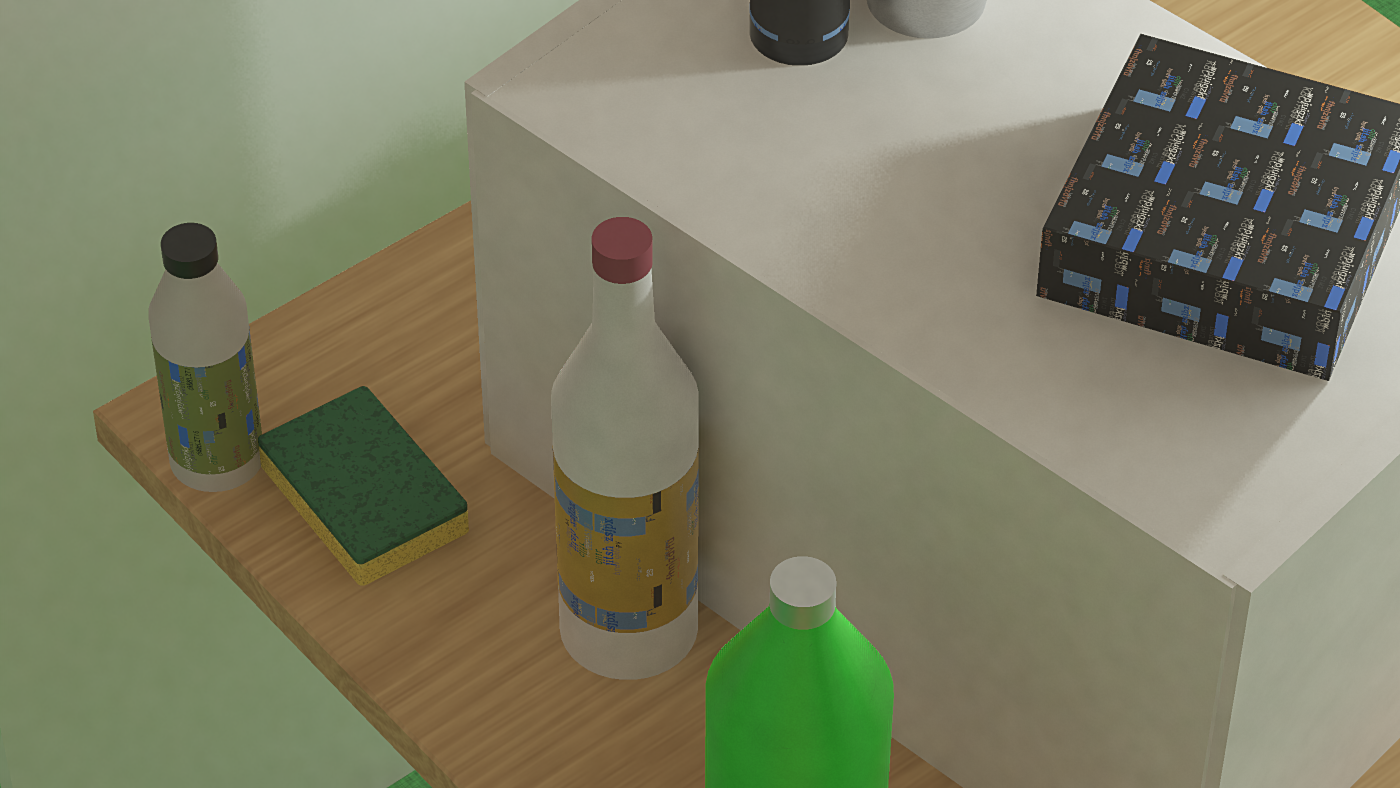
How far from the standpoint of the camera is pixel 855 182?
1.995 metres

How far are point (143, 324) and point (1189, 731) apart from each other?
0.923m

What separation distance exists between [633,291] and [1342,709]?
422mm

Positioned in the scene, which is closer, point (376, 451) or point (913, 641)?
point (913, 641)

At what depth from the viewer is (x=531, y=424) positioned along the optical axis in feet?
7.196

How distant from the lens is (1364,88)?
96.64 inches

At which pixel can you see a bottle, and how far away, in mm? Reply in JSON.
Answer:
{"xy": [626, 475], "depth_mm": 2012}

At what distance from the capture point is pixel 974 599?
1.974 m

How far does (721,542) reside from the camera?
2119 millimetres

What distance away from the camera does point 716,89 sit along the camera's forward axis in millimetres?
2042

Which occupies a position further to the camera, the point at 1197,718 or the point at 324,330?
the point at 324,330

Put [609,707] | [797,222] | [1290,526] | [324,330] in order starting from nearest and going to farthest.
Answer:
[1290,526], [797,222], [609,707], [324,330]

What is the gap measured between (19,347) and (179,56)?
0.220 meters

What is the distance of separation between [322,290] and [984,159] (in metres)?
0.496

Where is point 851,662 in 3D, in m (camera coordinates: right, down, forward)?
(0.069, 0.123, 1.801)

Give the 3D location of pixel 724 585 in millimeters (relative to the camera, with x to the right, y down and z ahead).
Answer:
(13, 104, 2143)

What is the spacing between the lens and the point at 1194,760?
191.6 centimetres

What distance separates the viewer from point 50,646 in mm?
2711
